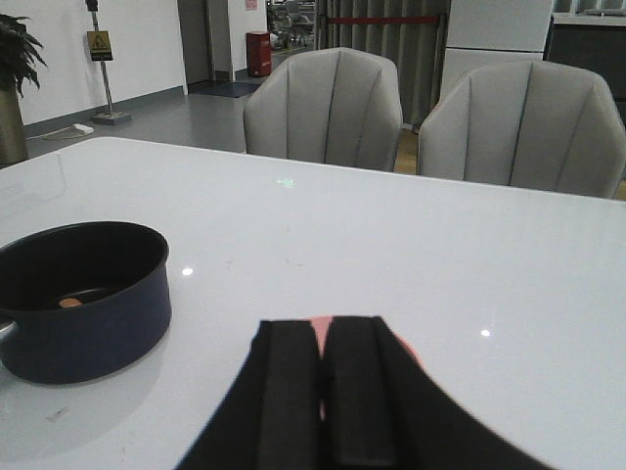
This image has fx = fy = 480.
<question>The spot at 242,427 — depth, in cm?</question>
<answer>7.6 cm.</answer>
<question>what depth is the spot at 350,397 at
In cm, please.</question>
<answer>8.9 cm.</answer>
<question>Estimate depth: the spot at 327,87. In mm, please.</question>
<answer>1455 mm.</answer>
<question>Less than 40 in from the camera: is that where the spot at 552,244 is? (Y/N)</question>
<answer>Y.</answer>
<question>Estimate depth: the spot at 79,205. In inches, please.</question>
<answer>31.6 in.</answer>
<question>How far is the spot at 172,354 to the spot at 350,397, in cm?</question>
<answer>42.1 cm.</answer>
